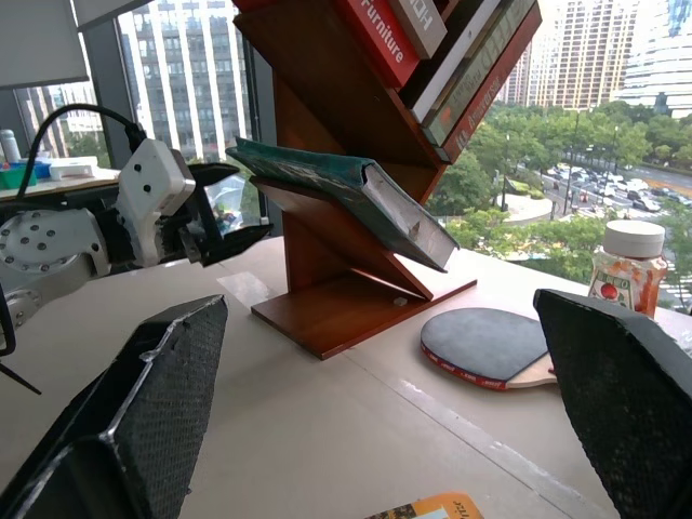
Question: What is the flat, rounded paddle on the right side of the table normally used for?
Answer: It is normally used to hit the ball in table tennis.

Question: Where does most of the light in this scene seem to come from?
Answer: Most of it seems to be daylight coming through the large windows.

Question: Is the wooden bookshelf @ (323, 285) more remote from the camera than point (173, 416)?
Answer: Yes

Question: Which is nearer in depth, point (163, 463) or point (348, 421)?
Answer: Point (163, 463)

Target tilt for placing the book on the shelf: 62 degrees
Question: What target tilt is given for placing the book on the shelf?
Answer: The target tilt given is 62 degrees.

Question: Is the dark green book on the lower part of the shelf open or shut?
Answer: The dark green book is shut.

